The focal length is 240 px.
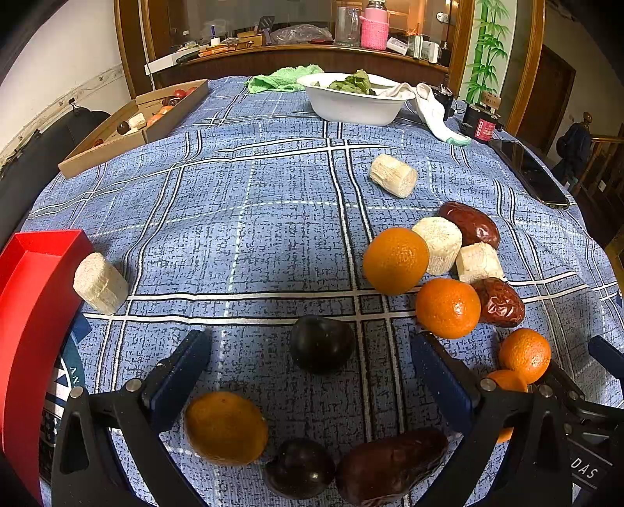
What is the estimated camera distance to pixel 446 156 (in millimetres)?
233

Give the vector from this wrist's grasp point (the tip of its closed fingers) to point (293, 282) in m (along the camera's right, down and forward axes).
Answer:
(-0.010, -0.024, 0.001)

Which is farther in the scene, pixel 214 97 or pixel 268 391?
pixel 214 97

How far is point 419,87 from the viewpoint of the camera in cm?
28.3

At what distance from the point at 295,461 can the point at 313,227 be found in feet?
0.435

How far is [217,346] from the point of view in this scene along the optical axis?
109 millimetres

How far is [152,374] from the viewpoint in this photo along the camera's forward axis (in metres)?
0.067

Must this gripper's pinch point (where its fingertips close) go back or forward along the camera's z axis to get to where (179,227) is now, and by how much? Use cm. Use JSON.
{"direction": "forward", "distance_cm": 2.5}

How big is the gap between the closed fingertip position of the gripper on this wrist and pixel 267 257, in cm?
4.8

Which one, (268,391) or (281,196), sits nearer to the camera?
(268,391)

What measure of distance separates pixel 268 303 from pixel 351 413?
0.069 metres

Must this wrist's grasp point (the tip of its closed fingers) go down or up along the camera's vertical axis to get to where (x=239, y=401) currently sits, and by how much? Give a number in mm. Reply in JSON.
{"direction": "down", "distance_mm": 18}

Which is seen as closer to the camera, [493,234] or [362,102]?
[493,234]

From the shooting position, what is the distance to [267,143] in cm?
21.9

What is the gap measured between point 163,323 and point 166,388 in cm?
6.1

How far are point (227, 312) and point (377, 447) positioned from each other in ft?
0.318

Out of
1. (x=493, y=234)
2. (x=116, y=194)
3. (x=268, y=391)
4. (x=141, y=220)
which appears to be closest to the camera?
(x=268, y=391)

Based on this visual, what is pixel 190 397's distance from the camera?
0.092 meters

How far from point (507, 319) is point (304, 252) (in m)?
0.129

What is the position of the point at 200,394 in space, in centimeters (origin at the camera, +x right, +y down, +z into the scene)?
(-5.3, 6.3, 9.4)

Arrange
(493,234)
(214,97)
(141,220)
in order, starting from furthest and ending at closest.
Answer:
(214,97), (141,220), (493,234)

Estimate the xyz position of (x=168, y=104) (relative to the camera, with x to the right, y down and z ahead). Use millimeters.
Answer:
(-279, -309, 331)

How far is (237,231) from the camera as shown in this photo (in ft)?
0.501

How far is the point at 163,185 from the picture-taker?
189mm

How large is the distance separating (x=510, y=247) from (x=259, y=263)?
0.200 m

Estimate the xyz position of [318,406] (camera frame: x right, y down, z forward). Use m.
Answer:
(0.003, 0.064, 0.094)

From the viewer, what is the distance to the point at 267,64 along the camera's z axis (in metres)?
0.567
